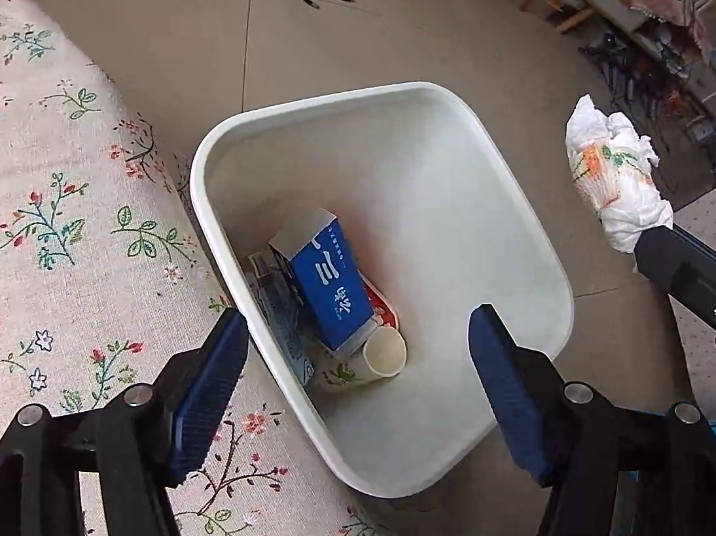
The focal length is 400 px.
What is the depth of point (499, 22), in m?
1.00
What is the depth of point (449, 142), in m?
0.32
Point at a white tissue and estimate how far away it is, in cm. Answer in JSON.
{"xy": [608, 154], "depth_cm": 11.9}
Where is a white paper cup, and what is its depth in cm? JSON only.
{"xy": [383, 357], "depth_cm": 37.1}
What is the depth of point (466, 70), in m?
0.81
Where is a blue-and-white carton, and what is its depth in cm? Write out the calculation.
Location: (313, 254)
Edges: (298, 297), (356, 267)
Size in the image = √((356 - 298)² + (297 - 267)²) = 65 px
Physical size ≈ 5.3 cm
Depth = focal length × physical size / size in the image = 400 × 5.3 / 65 = 32.6 cm
